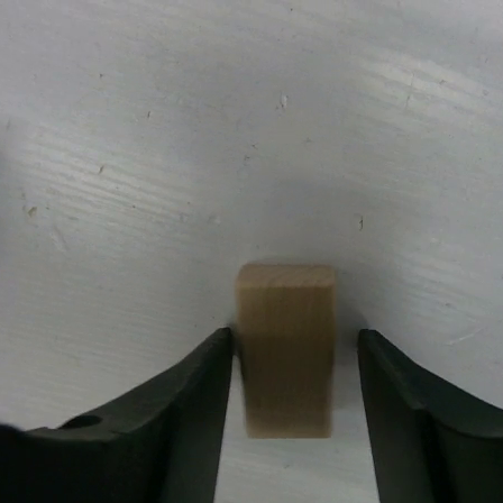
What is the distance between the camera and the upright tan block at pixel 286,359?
The camera is 5in from the upright tan block at pixel 286,359.
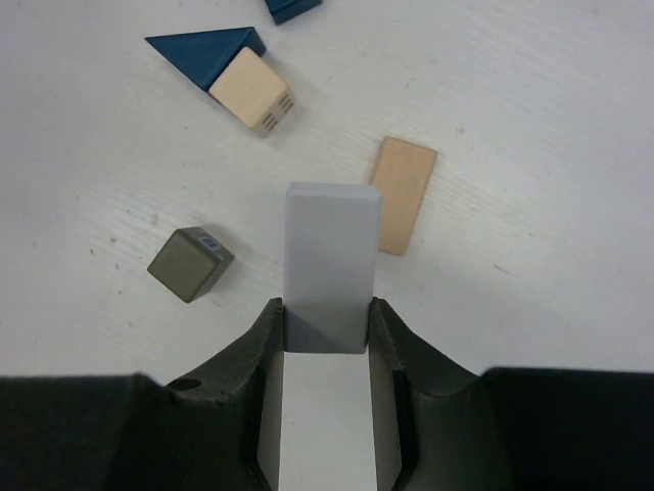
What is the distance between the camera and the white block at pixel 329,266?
The camera is 5in from the white block at pixel 329,266.
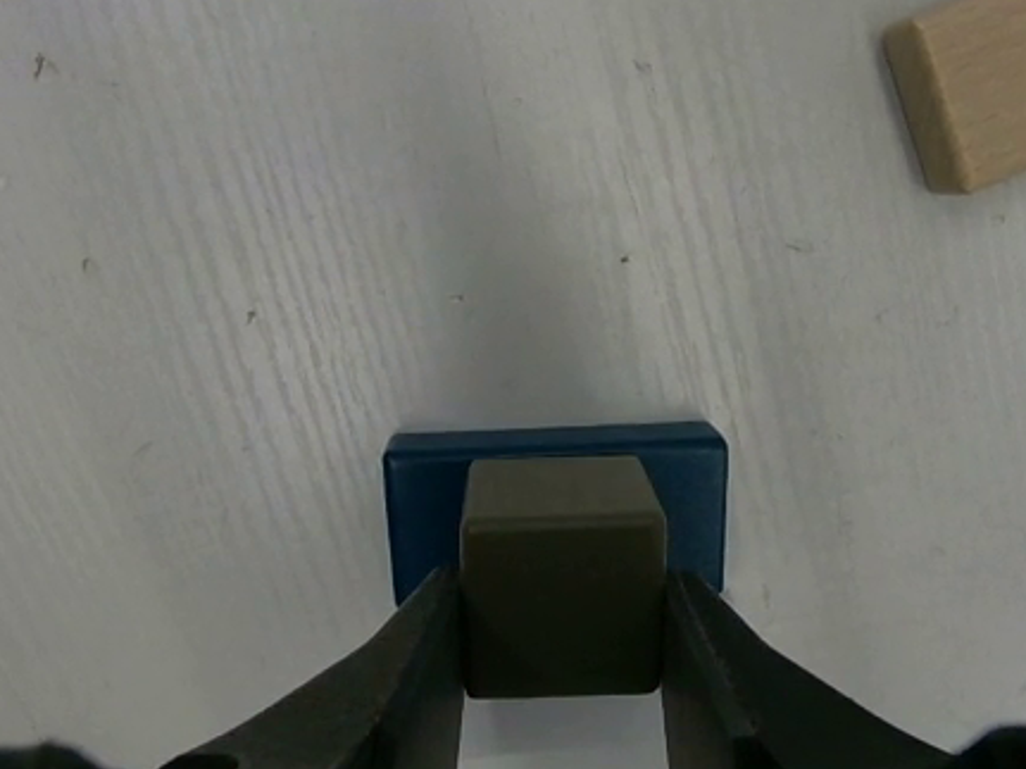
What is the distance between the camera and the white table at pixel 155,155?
The camera is 6in from the white table at pixel 155,155.
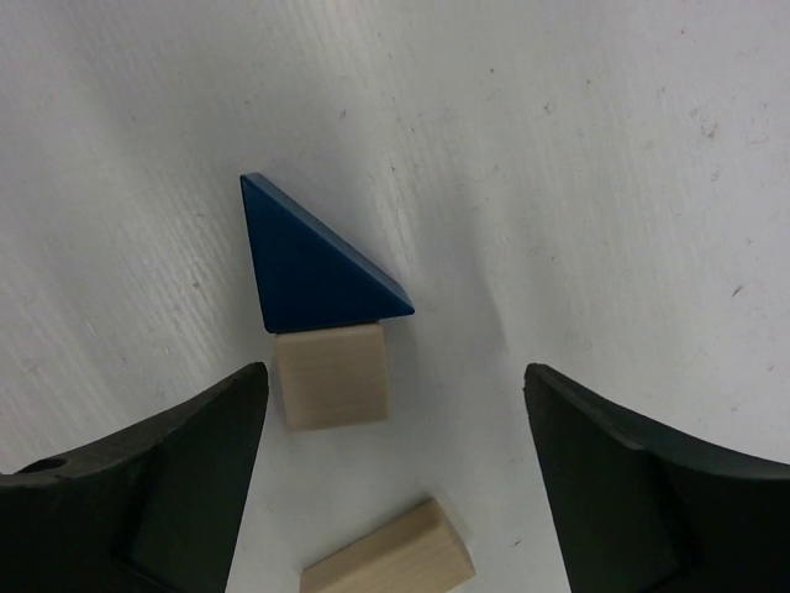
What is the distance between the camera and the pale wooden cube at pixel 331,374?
The camera is 5in from the pale wooden cube at pixel 331,374.
